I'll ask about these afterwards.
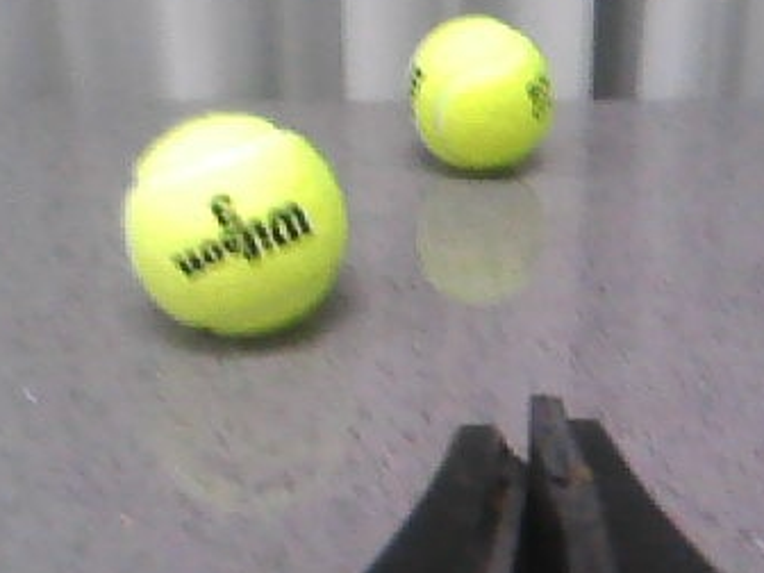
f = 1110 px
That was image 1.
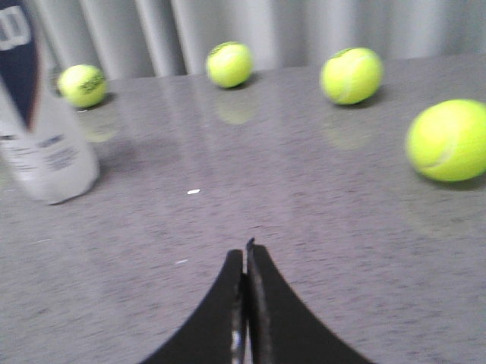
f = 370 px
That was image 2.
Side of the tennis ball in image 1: left.
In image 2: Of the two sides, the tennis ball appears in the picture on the right.
